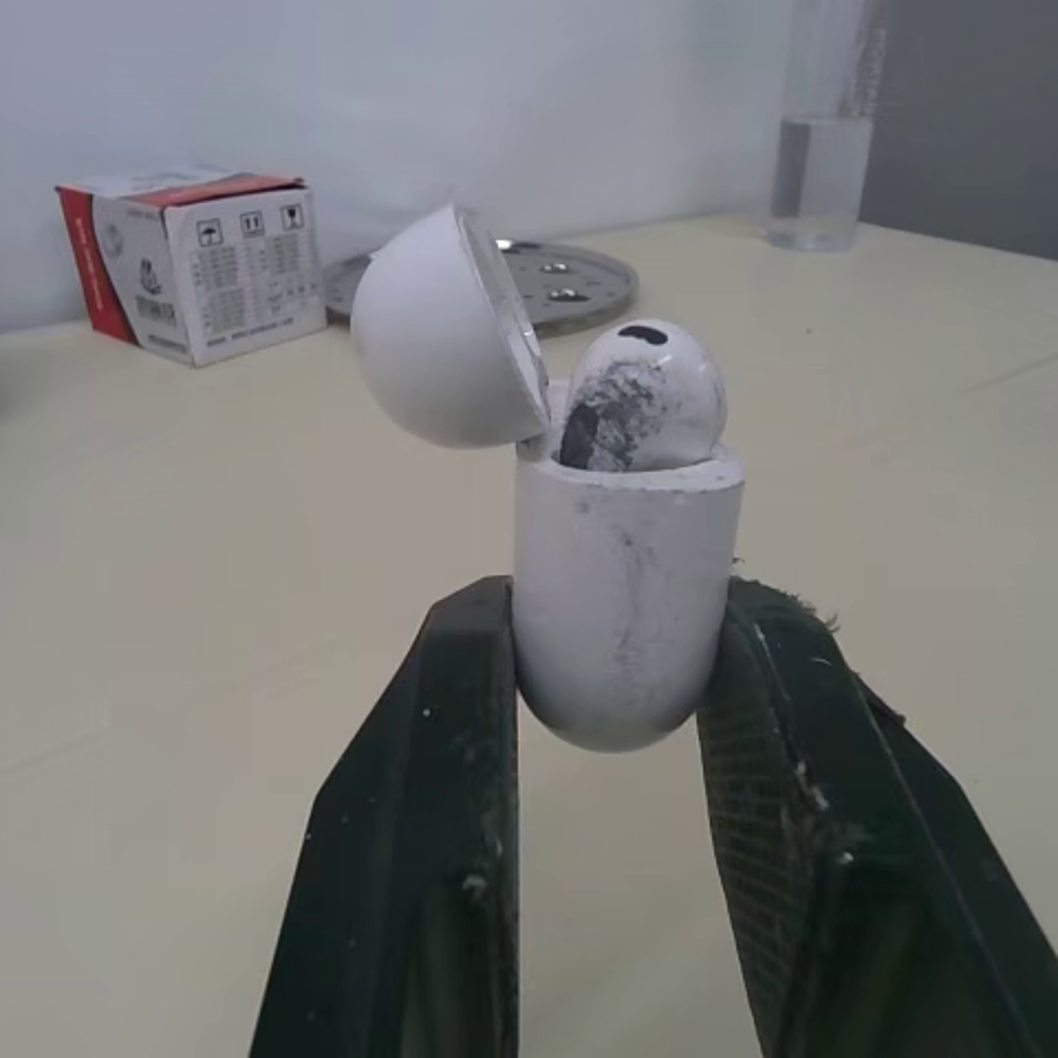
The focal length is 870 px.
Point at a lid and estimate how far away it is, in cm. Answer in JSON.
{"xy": [441, 331], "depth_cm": 7.1}
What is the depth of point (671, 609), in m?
0.077
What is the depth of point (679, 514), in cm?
7.4
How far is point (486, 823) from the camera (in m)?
0.062
